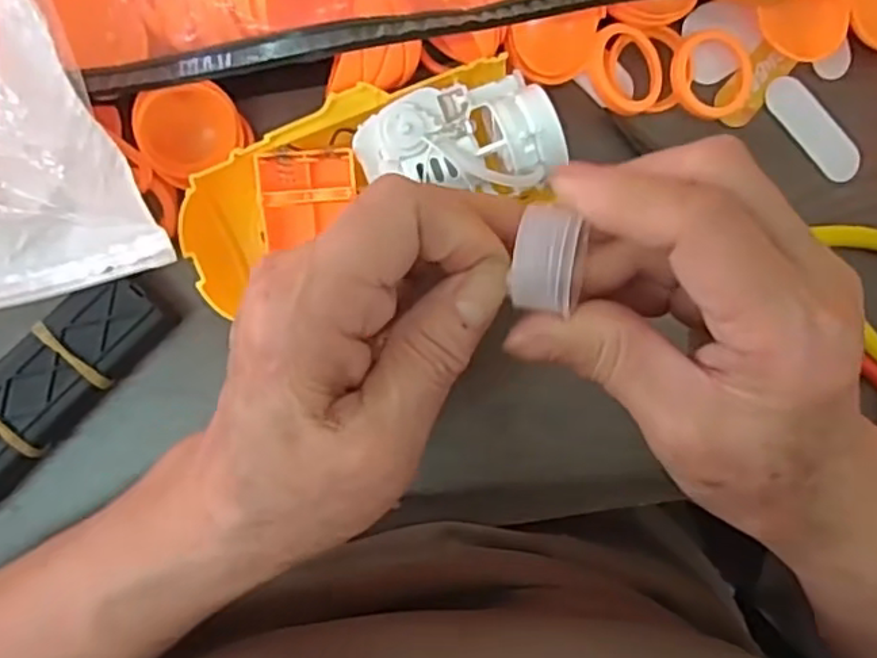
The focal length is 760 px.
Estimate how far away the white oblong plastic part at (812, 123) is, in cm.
31.7
